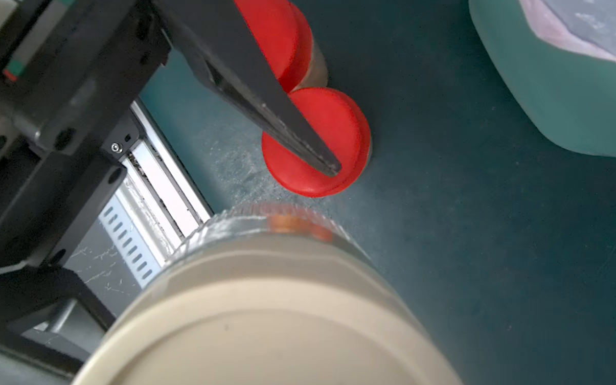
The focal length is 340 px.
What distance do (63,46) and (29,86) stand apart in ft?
0.043

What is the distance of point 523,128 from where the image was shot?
321 millimetres

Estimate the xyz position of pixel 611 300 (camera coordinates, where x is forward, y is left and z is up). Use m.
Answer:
(0.317, -0.243, -0.082)

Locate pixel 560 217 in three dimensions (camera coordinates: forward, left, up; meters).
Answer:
(0.320, -0.208, -0.019)

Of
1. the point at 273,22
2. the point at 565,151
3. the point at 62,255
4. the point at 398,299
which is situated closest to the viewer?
the point at 398,299

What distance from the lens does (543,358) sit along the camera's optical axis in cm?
33.0

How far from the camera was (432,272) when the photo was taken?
1.124 ft

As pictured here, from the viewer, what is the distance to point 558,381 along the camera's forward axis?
0.329m

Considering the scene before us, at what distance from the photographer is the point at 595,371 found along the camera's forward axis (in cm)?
32.3

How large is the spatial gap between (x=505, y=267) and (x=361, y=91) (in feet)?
0.640

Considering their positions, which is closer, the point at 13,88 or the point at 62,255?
the point at 13,88

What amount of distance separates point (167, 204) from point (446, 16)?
1.093 feet

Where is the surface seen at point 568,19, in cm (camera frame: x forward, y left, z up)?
(14.0, -9.4, 6.0)

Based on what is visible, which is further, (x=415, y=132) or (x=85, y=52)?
(x=415, y=132)

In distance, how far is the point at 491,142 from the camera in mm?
326

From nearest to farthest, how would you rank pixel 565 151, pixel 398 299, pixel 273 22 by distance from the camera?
pixel 398 299
pixel 273 22
pixel 565 151

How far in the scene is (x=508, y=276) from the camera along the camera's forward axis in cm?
33.1

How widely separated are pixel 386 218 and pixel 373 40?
0.159 m

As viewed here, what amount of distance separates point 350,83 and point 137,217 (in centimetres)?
28.2

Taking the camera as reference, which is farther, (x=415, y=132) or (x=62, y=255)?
(x=415, y=132)

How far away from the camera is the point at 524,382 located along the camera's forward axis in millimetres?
334

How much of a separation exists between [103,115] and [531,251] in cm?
34.6

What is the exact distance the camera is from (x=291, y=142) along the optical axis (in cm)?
12.3
